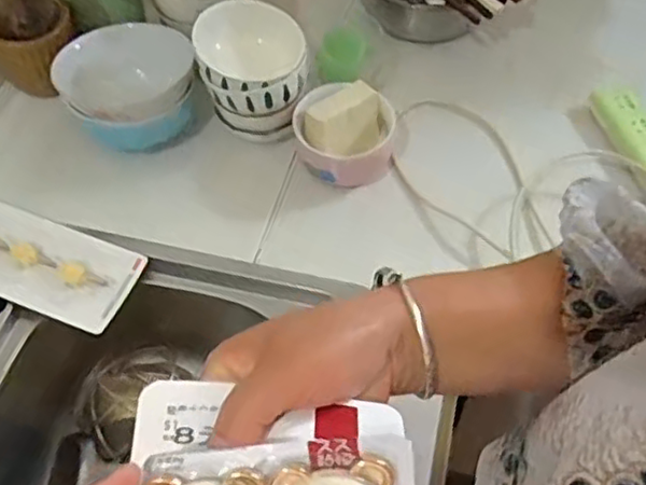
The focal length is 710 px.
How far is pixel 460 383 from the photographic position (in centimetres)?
35.9

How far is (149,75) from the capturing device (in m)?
0.804

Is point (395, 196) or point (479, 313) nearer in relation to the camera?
point (479, 313)

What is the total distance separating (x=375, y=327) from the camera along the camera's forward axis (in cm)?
33.0

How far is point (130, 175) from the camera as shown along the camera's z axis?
78.6 cm

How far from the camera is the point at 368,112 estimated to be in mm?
781

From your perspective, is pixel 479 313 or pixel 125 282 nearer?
pixel 479 313

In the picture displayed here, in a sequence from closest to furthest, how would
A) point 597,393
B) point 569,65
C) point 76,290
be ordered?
point 597,393
point 76,290
point 569,65

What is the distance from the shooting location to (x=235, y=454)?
284 millimetres

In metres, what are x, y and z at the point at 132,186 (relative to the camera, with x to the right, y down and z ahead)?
(-0.202, -0.059, 0.780)

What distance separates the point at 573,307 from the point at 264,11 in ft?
1.802

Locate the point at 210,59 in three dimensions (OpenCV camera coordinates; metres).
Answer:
(-0.113, -0.185, 0.740)

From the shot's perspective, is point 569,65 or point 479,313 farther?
point 569,65

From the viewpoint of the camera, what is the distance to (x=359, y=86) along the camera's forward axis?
0.790 meters

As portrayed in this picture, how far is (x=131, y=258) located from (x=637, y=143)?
1.897 ft

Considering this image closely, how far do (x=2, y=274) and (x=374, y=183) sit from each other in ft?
1.279

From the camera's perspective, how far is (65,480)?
754 millimetres

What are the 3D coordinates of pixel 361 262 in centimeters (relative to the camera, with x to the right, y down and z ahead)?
(4.2, 2.2, 75.9)

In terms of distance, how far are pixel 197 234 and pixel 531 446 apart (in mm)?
499

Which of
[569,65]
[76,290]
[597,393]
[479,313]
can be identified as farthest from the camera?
[569,65]

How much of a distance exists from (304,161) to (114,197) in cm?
20.6

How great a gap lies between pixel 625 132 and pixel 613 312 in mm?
533

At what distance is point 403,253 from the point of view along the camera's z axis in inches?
30.18
